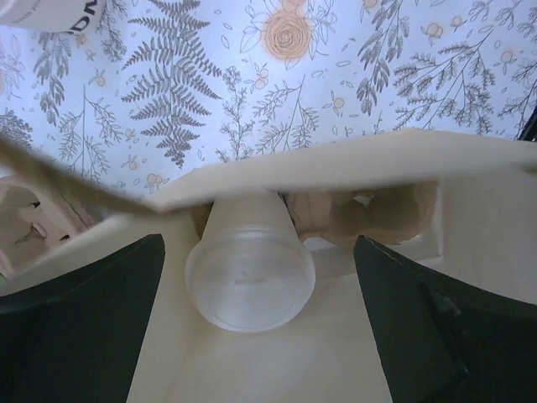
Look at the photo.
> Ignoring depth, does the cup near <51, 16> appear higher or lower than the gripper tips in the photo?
Higher
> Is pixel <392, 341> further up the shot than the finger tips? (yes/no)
No
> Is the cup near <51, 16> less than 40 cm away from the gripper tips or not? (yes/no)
Yes
